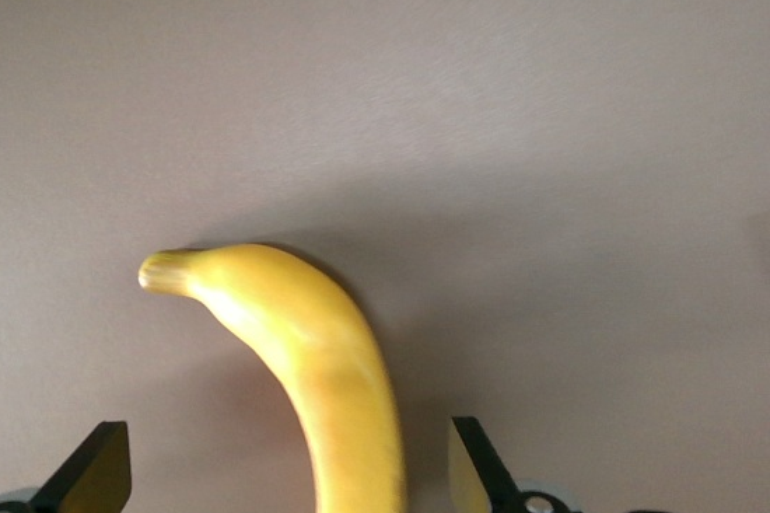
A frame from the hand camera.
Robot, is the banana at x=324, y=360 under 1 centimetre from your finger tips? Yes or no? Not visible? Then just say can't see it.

no

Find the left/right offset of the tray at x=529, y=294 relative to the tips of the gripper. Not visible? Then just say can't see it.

can't see it

